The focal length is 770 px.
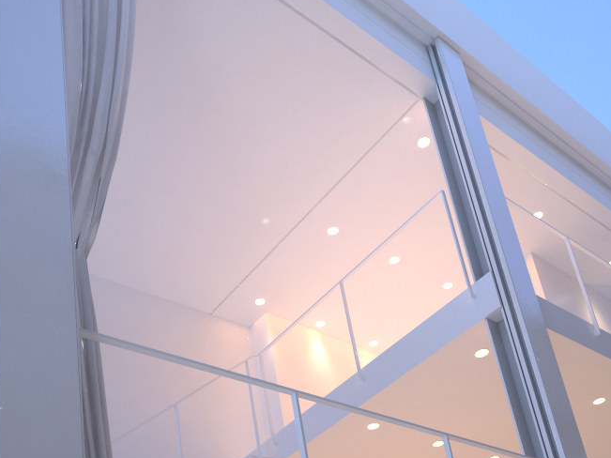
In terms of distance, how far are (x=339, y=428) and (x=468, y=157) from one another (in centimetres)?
127

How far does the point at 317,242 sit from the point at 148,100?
1.19m

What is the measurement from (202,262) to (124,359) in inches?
26.7

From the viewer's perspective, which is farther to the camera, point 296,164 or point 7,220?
point 296,164

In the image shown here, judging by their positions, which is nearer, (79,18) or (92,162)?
(92,162)

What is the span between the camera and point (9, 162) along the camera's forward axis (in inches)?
67.2

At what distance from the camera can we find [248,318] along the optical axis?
478 centimetres

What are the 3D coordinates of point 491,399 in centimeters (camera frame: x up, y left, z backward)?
(-74, -86, -352)

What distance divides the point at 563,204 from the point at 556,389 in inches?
75.1

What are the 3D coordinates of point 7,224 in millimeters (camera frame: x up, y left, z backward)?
(0, 566, -1598)

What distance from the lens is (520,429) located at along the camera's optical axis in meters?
2.70

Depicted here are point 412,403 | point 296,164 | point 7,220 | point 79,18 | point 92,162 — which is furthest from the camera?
point 296,164

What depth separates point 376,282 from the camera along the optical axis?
4.71m

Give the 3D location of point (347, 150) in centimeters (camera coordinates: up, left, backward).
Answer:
(34, -20, -395)

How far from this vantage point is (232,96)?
12.0 feet

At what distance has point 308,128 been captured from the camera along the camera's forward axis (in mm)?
3821

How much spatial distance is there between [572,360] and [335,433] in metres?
1.11

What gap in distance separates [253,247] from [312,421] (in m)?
1.10

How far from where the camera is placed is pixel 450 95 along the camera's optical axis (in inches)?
143

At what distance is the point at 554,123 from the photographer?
14.2 ft

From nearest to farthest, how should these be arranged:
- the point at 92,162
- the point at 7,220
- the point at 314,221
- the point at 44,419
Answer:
1. the point at 44,419
2. the point at 7,220
3. the point at 92,162
4. the point at 314,221

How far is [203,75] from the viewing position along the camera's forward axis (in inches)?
140
